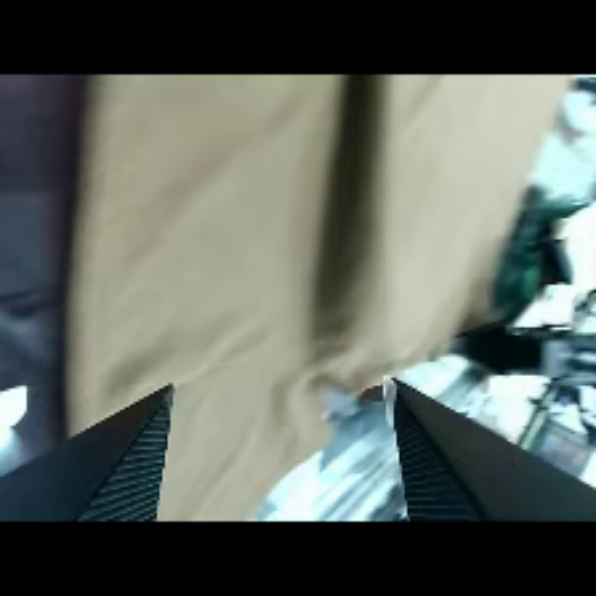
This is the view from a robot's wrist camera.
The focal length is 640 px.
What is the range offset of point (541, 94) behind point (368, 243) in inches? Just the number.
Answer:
6.8
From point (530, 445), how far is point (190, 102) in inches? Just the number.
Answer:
130.4
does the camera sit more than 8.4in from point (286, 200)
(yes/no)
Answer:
yes
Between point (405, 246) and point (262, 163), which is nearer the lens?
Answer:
point (262, 163)
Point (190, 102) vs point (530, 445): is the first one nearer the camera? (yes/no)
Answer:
yes
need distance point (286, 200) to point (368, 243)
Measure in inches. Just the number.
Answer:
4.7
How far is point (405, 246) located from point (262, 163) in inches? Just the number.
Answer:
8.7
